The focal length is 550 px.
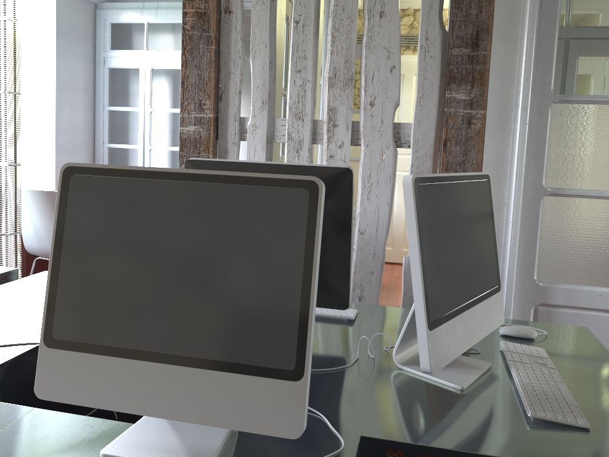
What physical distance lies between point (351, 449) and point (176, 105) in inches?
237

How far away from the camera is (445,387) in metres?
1.27

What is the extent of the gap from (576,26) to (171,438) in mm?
2305

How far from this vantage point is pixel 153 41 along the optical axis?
21.1ft

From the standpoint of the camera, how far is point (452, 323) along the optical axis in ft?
4.06

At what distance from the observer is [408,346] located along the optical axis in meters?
1.42

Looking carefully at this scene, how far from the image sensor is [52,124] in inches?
225

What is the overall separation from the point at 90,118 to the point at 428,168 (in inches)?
194

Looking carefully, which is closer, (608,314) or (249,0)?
(608,314)

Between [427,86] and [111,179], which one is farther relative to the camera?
[427,86]

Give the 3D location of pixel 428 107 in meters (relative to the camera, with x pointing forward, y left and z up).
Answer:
(2.48, -0.57, 0.56)

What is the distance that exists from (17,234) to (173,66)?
3.43 m

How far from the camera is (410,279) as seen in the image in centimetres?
261

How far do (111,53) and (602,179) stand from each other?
548cm

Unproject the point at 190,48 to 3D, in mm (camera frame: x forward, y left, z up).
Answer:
(2642, 562, 884)

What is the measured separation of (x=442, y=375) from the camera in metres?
1.31

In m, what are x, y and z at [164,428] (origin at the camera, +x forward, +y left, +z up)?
(1.02, 0.25, -0.36)

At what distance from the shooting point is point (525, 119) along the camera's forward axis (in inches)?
91.9

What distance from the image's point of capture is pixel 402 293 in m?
2.63

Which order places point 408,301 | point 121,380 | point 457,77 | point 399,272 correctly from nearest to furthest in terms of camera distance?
point 121,380, point 457,77, point 408,301, point 399,272

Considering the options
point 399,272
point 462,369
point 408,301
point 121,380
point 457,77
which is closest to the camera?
point 121,380

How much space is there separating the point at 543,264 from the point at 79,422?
6.87ft
